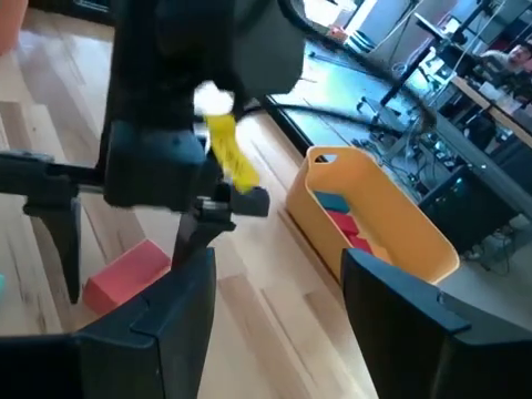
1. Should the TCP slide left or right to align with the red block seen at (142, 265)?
left
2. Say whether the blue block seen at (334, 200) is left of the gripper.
nope
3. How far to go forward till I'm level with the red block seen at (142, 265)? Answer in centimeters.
roughly 14.5 centimeters
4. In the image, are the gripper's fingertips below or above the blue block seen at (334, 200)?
below
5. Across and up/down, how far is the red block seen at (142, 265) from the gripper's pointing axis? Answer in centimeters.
left by 9.2 centimeters, down by 8.8 centimeters
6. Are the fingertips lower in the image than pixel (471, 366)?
nope
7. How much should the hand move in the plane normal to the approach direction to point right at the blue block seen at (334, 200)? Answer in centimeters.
right by 10.9 centimeters, down by 12.2 centimeters
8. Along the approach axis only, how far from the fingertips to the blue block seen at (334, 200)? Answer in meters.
roughly 0.380 meters
